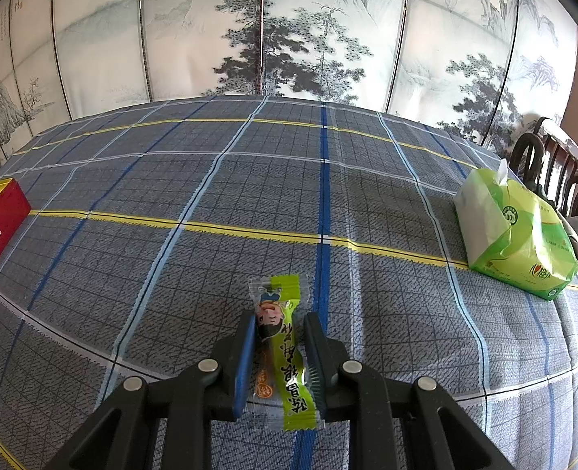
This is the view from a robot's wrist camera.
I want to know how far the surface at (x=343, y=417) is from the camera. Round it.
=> 6 cm.
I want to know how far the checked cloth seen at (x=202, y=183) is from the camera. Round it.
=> 21 cm.
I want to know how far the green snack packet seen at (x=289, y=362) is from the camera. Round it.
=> 10 cm.
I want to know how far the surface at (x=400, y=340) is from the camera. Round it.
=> 12 cm.
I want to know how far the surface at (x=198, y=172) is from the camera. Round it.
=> 22 cm.
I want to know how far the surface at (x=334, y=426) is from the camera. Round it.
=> 9 cm.
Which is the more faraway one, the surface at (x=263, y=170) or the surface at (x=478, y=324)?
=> The surface at (x=263, y=170).
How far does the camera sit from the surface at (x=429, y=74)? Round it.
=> 70 cm.
